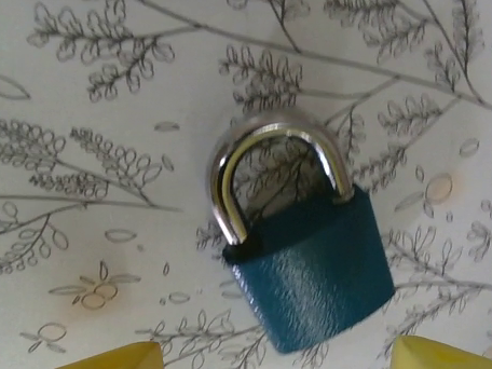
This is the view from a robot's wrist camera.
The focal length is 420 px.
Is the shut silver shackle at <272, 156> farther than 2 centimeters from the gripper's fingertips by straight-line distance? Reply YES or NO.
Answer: YES
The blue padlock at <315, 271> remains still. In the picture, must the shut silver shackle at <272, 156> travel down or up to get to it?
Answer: down
